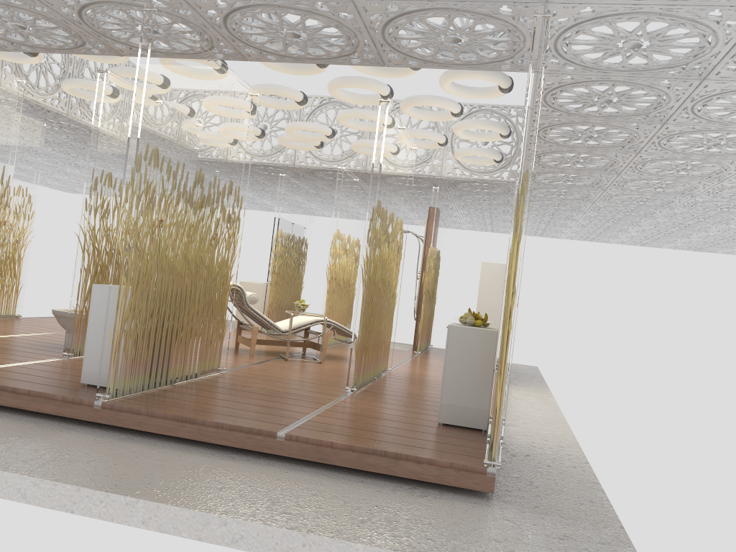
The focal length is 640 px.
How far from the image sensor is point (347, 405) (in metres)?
4.95

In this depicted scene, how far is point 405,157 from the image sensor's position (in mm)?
6667

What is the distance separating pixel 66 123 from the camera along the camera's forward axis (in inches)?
366

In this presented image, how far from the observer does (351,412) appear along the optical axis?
472 centimetres

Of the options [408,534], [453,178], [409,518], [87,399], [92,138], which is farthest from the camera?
[453,178]

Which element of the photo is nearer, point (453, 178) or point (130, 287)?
point (130, 287)

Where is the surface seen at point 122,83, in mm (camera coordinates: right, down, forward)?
(-2284, -1796, 5932)

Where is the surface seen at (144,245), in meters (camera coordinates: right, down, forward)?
(-1.52, -0.21, 4.34)

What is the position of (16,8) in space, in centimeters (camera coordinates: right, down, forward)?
(-276, -211, 501)

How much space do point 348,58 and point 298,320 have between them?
3.58 meters

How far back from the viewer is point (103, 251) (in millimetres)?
5927

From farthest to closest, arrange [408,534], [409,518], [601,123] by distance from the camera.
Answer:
1. [601,123]
2. [409,518]
3. [408,534]

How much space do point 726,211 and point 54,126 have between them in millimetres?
10491

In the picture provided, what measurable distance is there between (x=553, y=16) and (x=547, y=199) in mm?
7108

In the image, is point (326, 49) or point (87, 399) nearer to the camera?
point (87, 399)

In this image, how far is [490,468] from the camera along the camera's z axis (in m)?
3.57

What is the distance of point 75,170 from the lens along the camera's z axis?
14357 mm

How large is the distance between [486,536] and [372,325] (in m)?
3.12

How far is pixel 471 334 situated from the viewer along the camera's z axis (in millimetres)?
4592

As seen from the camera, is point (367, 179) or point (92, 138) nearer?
point (92, 138)

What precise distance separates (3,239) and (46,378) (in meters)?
2.41

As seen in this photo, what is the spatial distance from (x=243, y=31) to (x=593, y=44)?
2607 millimetres

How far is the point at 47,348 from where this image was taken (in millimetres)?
6105
